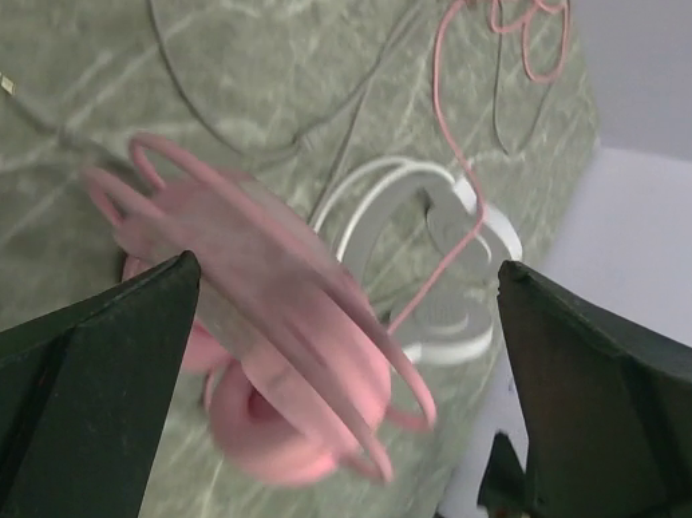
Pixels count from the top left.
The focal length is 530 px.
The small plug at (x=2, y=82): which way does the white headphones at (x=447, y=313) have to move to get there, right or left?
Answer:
left
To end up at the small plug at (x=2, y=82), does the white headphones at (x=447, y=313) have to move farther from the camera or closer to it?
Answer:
closer
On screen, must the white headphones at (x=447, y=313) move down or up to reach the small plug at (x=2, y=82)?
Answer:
up
